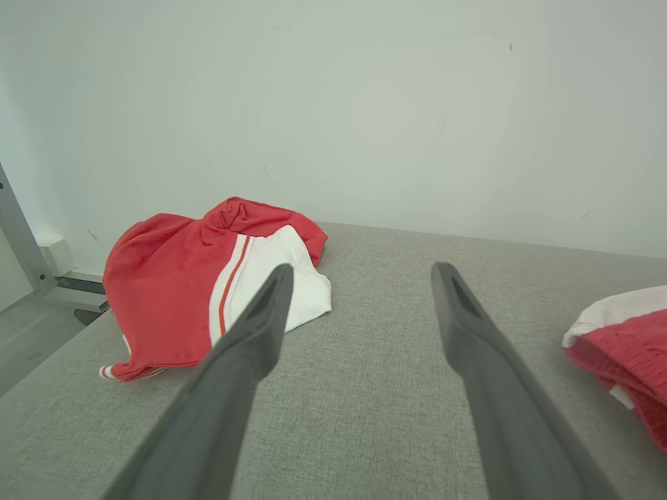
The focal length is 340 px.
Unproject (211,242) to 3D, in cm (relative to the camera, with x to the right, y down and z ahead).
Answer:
(-12.3, -0.7, 35.1)

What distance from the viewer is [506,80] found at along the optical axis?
49.0 cm

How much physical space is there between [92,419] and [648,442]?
35.8 centimetres

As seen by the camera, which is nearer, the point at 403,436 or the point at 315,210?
the point at 403,436

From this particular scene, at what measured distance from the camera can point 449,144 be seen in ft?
1.789

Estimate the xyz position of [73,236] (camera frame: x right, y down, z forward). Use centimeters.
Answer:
(-61.9, -3.2, 83.1)

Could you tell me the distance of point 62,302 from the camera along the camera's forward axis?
2.610 feet

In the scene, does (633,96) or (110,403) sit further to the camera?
(633,96)

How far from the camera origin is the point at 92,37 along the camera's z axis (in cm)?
61.7

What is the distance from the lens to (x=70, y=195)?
2.553ft

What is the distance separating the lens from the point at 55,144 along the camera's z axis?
73.0cm

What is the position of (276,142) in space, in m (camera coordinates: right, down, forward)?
(-0.099, -0.192, 0.616)

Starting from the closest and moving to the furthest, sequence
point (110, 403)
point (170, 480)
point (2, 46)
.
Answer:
1. point (170, 480)
2. point (110, 403)
3. point (2, 46)

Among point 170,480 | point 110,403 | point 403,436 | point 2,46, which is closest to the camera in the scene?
point 170,480

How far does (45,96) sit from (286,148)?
0.506 meters

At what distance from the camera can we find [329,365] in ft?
0.799

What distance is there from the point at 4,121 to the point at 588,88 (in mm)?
1078

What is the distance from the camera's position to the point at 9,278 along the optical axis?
2.435 ft

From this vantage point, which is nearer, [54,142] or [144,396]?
[144,396]

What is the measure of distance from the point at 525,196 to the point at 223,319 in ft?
1.698

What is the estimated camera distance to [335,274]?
34.9 cm

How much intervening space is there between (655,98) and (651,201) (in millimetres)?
160

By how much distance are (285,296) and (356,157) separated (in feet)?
1.734
